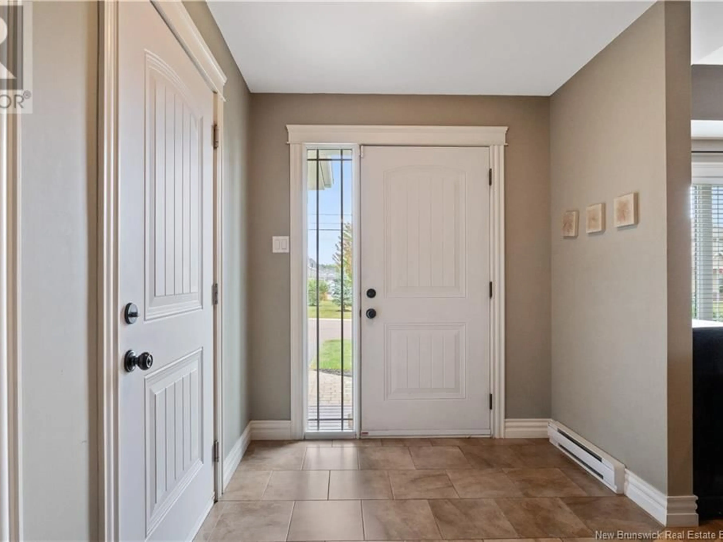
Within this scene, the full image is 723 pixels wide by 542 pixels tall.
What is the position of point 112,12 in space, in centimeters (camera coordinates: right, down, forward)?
(-70, -72, 111)

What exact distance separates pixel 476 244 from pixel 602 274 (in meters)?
0.81

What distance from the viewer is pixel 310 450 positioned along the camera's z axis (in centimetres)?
266

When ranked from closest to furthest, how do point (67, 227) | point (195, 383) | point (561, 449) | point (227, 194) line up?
point (67, 227), point (195, 383), point (227, 194), point (561, 449)

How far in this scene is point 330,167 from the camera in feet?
9.63

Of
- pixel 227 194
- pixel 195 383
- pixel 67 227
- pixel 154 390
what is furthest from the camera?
pixel 227 194

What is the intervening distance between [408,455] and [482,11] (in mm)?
2518

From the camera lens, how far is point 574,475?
2.40m

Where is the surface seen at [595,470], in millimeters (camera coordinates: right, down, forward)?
(1312, 1119, 2359)

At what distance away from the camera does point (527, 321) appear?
9.76ft

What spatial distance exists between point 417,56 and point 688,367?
6.86 feet

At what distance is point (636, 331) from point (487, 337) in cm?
98

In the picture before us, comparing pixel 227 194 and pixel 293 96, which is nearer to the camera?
pixel 227 194

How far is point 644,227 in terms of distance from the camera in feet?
6.76

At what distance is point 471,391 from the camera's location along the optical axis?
2.94 m

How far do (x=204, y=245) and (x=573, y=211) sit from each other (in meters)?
2.26

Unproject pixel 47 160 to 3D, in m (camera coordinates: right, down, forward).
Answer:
(-0.71, -0.25, 0.89)

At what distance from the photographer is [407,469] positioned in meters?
2.42

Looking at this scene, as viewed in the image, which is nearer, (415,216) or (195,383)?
(195,383)

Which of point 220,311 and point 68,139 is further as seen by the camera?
point 220,311

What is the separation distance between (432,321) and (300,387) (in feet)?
3.43

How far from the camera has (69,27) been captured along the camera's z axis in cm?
98

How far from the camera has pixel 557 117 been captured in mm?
2890
